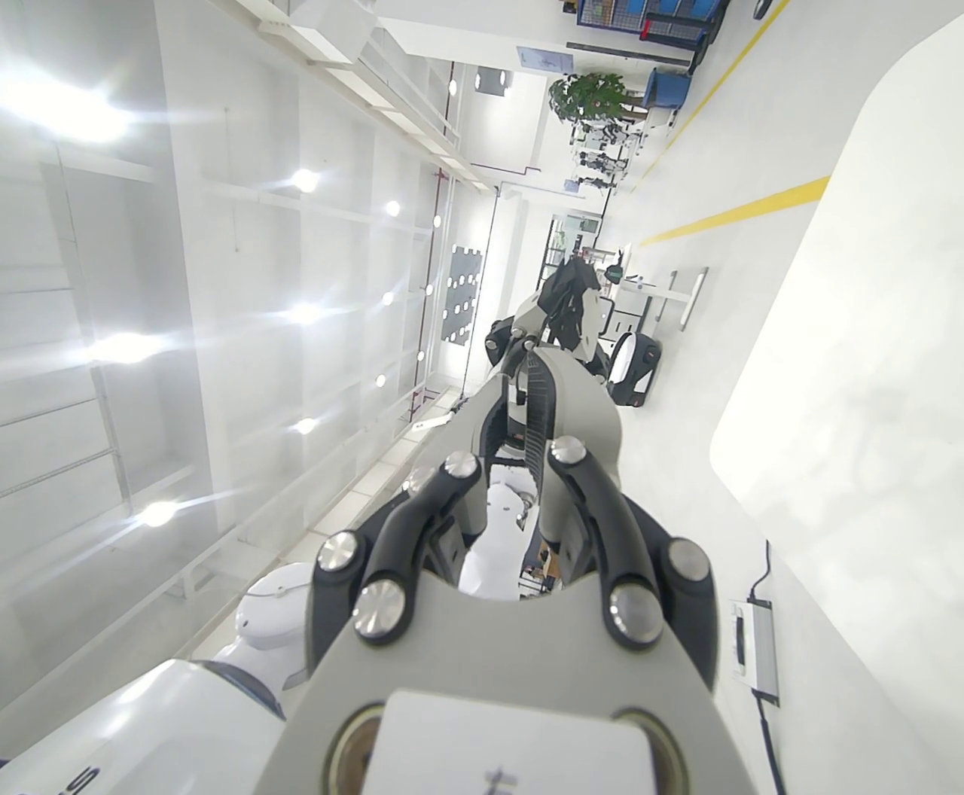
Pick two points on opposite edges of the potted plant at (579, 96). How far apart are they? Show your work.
True span ≈ 106.5 cm
Edges: (549, 98), (626, 95)
Apparent span = √((626 - 549)² + (98 - 95)²) = 77 px
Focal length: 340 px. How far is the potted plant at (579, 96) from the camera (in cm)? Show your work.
Distance = focal length × true span / apparent span = 340 × 106.5 / 77 = 470.3 cm
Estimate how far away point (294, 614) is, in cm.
42.8
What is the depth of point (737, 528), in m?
1.500
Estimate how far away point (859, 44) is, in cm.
148.7
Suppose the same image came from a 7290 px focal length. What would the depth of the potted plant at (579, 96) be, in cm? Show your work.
Distance = focal length × true span / apparent span = 7290 × 106.5 / 77 = 10082.9 cm
